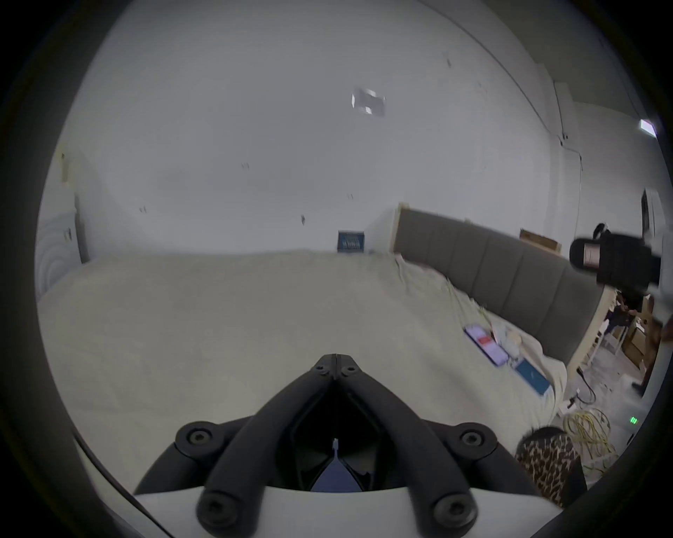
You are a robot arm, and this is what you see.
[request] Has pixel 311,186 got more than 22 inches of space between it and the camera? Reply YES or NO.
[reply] YES
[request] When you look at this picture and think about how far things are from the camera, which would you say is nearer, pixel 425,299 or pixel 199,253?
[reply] Pixel 425,299, I think.
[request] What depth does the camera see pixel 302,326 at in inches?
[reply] Depth: 19.1 inches.
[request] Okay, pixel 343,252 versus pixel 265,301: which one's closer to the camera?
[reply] Pixel 265,301 is closer to the camera.
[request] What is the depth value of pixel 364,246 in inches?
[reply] Maybe 50.5 inches.
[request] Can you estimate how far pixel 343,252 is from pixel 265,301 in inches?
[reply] Approximately 29.0 inches.
